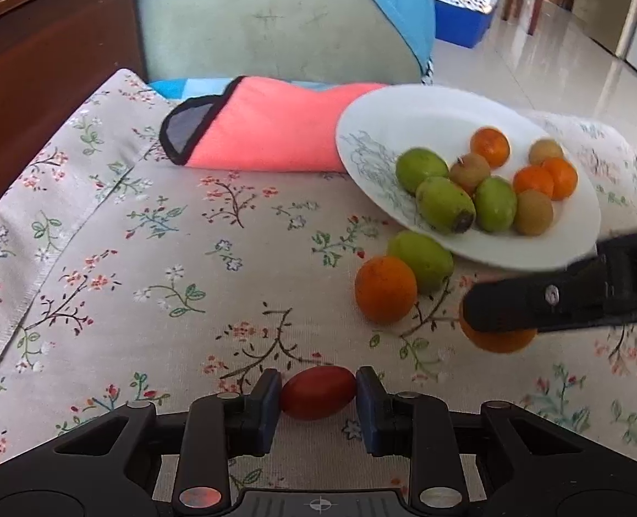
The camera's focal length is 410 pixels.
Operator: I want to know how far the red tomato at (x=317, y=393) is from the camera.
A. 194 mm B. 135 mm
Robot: B. 135 mm
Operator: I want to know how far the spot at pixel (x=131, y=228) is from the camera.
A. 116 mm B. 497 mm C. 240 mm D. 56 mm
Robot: C. 240 mm
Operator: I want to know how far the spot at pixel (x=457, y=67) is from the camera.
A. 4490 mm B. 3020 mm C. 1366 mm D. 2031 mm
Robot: C. 1366 mm
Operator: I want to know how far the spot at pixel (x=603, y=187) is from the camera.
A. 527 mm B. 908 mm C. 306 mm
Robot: C. 306 mm
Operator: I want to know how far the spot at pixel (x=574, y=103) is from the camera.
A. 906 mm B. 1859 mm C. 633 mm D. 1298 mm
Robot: D. 1298 mm
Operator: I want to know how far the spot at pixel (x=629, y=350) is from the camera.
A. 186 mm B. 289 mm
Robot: A. 186 mm
